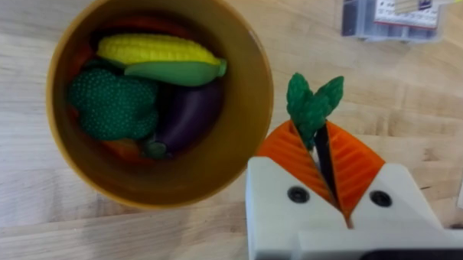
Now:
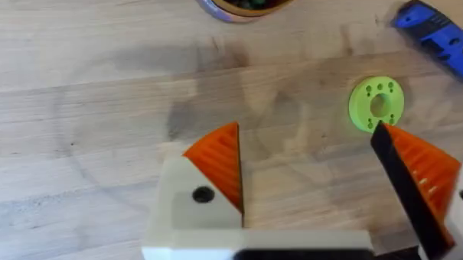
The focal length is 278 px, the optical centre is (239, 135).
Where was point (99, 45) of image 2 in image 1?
out of view
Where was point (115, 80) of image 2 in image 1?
out of view
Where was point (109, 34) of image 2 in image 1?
out of view
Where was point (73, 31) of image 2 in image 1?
out of view
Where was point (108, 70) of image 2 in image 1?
out of view
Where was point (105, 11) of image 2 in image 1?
out of view
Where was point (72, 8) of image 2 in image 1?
out of view
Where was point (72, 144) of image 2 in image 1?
out of view
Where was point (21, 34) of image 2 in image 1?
out of view
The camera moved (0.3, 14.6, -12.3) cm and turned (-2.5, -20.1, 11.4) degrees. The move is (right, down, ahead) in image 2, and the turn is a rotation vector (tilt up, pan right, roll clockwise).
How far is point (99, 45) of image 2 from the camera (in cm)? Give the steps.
Match in image 1: out of view, so can't triangulate
Depth ≈ 31.2 cm
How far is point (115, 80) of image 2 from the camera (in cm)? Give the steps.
Match in image 1: out of view, so can't triangulate
Depth ≈ 31.5 cm
